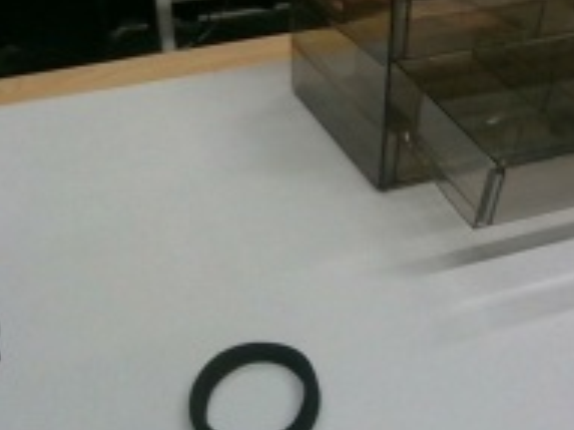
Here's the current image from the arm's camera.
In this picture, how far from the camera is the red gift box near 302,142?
Red gift box not found
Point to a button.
No button visible
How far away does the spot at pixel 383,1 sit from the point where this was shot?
Approximately 29.3 cm
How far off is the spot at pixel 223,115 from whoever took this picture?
Approximately 41.2 cm
